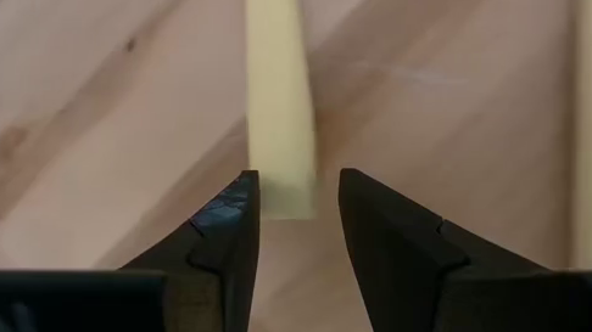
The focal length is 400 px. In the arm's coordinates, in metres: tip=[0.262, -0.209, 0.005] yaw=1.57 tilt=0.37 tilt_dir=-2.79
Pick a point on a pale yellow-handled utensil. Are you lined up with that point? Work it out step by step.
Pale yellow-handled utensil: at (283, 145)
Where the gripper would land: (298, 182)
Gap right in the image ~ -0.005 m
Gap up in the image ~ 0.012 m
Image right, in the arm's axes = (cos(yaw), sin(yaw)) = (cos(1.57), sin(1.57)) = (0.001, 1.000)
Image up, in the arm's axes = (-sin(yaw), cos(yaw)) = (-1.000, 0.001)
Move = gap right * image right + gap up * image up = -0.005 * (0.001, 1.000) + 0.012 * (-1.000, 0.001) = (-0.012, -0.005) m
New position = tip + move = (0.262, -0.209) + (-0.012, -0.005) = (0.250, -0.214) m
Distance to move = sqrt((-0.012)**2 + (-0.005)**2) = 0.013 m
Lined up (within 0.02 m)? 0.013 < 0.02, so yes
